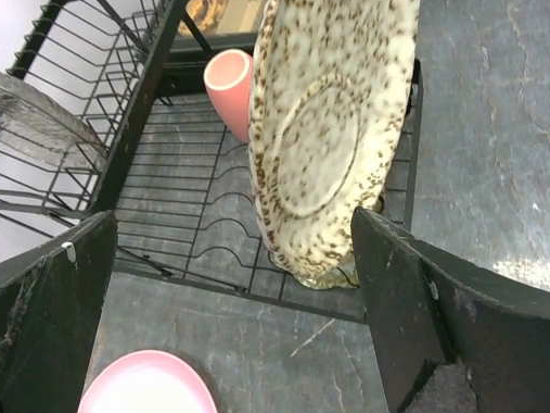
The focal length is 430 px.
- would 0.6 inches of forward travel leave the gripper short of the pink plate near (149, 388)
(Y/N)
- Y
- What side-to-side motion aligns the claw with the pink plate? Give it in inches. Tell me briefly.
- Approximately 4.0 inches left.
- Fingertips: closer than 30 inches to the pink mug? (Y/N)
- Y
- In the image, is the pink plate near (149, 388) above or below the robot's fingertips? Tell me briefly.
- The pink plate near (149, 388) appears below the robot's fingertips in the image.
